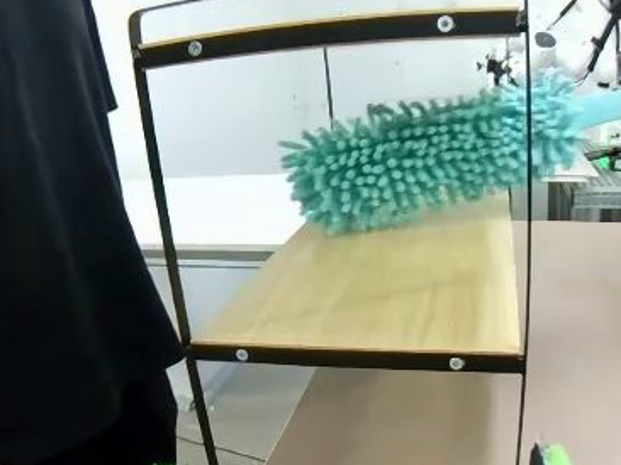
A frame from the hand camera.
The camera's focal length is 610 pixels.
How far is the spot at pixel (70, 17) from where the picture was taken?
599 millimeters

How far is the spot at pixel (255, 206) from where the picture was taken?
1387 millimeters

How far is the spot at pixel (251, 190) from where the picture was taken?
1545 millimeters

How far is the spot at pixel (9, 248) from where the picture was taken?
499 millimeters

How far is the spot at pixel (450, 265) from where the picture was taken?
445 millimeters

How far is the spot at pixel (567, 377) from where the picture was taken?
560 millimeters

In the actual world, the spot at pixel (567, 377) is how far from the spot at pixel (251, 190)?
1093 millimeters

